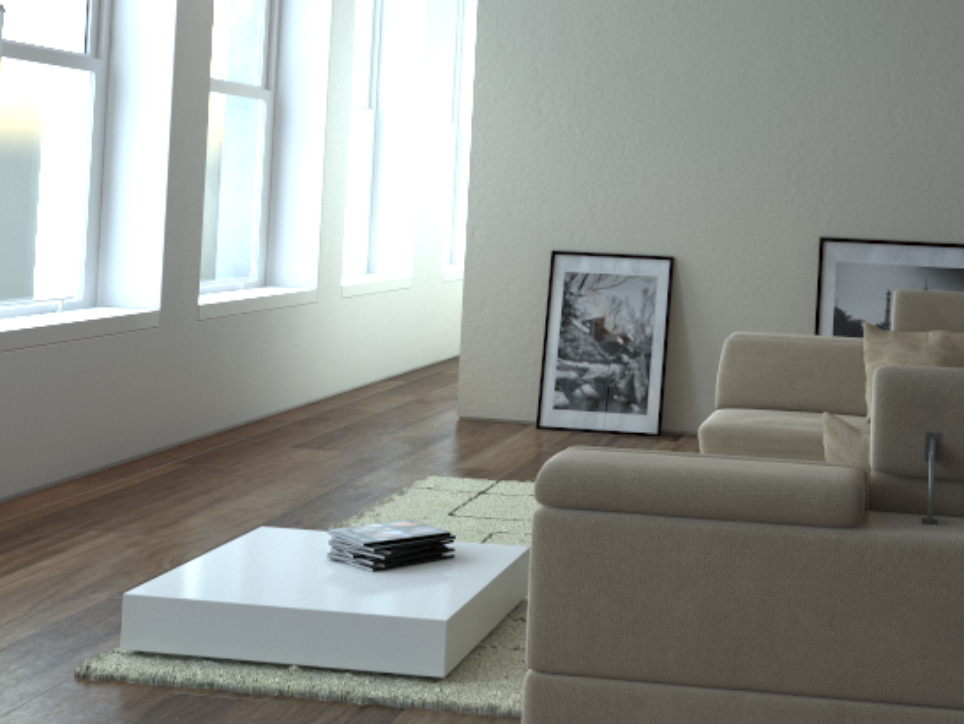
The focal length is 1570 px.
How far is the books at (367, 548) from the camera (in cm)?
477.2
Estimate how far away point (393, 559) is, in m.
4.75
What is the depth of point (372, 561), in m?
4.77
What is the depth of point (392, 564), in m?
4.75
